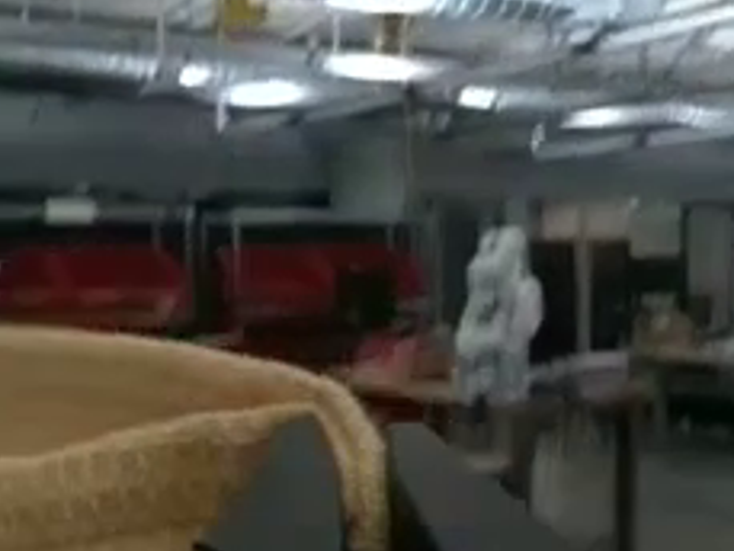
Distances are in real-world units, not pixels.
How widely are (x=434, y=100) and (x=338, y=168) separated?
1.974ft

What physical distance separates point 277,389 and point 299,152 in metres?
5.104

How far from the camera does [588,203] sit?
546.3cm

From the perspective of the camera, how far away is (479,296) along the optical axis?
371.6 centimetres

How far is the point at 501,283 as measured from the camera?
12.064 feet

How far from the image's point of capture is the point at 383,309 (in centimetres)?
482.3

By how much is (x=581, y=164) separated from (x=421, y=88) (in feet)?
3.062

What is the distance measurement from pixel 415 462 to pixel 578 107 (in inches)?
217.86

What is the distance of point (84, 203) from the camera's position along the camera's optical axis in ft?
15.210

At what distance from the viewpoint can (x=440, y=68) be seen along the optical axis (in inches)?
205.64

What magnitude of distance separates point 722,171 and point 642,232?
0.535 metres

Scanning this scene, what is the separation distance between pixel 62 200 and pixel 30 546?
474.9cm

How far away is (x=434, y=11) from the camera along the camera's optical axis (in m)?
4.986

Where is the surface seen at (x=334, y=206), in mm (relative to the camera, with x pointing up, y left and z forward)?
(345, 176, 5236)

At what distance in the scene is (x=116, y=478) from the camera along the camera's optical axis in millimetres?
109

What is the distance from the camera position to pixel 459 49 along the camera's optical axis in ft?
17.166

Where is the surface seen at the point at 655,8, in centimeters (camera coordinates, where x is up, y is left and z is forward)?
(127.3, -135.5, 508.2)

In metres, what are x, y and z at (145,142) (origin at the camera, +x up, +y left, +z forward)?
(0.637, 1.070, 4.909)
